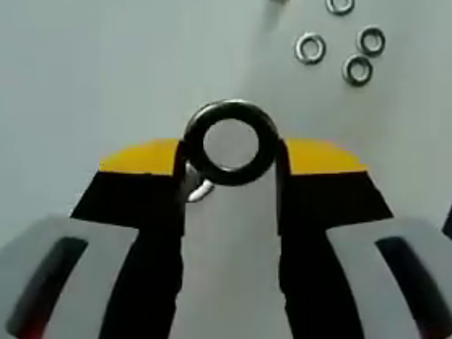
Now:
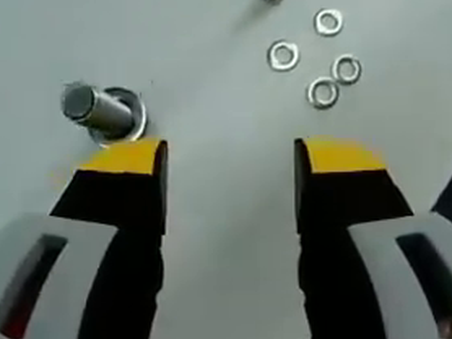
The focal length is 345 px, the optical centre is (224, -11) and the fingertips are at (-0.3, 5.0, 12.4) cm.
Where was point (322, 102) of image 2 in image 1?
[358, 79]
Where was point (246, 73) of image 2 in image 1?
[282, 74]
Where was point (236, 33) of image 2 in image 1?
[259, 39]
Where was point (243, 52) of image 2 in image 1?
[272, 55]
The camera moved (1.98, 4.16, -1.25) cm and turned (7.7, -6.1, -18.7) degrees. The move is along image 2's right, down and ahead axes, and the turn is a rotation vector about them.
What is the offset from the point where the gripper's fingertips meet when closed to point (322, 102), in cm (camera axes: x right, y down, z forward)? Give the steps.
In image 1: (358, 79)
Lens distortion: large, but it has little effect on this depth
With the camera's turn undone = (358, 79) rotated by (-7.7, 6.1, 18.7) degrees = (362, 185)
Shift in y = 185 - 102 = 83 px
Pixels from centre = 185 - (-11) = 196 px
Depth = (focal length × move down - pixels from centre × move ahead) / shift = (345 × 4.16 - 196 × (-1.25)) / 83 = (1435.2 - (-245)) / 83 = 1680.2 / 83 = 20.2 cm
Right of the camera ≈ 6.1 cm
Down from the camera ≈ 7.1 cm
Offset = (right, down, depth) - fingertips = (6.1, 7.1, 20.2) - (-0.3, 5.0, 12.4) = (6.4, 2.1, 7.8) cm
Between the fingers? no
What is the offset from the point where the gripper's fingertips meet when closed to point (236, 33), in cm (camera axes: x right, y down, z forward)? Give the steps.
In image 1: (259, 39)
Lens distortion: small
With the camera's turn undone = (259, 39) rotated by (-7.7, 6.1, 18.7) degrees = (271, 103)
Shift in y = 103 - 33 = 70 px
Pixels from centre = 103 - (-11) = 114 px
Depth = (focal length × move down - pixels from centre × move ahead) / shift = (345 × 4.16 - 114 × (-1.25)) / 70 = (1435.2 - (-142.5)) / 70 = 1577.7 / 70 = 22.5 cm
Right of the camera = (x - centre x) × depth / focal length = (236 - 224) × 22.5 / 345 = 0.8 cm
Down from the camera = (y - centre y) × depth / focal length = (33 - (-11)) × 22.5 / 345 = 2.9 cm
Offset = (right, down, depth) - fingertips = (0.8, 2.9, 22.5) - (-0.3, 5.0, 12.4) = (1.1, -2.1, 10.1) cm
Between the fingers? no
